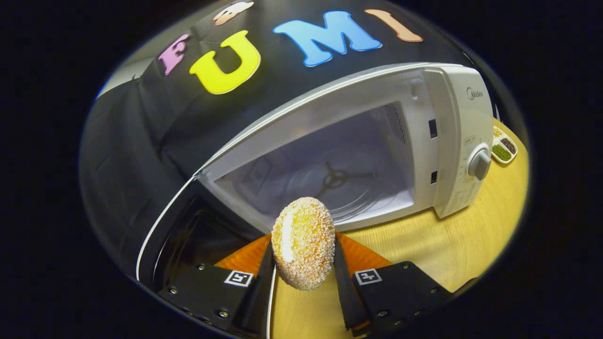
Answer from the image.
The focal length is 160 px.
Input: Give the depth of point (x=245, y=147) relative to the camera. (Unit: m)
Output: 0.163 metres
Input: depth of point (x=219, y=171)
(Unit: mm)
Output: 194 millimetres
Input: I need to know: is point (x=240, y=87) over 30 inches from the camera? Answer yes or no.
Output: no
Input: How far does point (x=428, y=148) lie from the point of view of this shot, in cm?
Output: 12.5 centimetres
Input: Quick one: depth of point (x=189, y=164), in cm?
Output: 69.3 centimetres
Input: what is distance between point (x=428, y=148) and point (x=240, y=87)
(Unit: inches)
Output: 24.6 inches
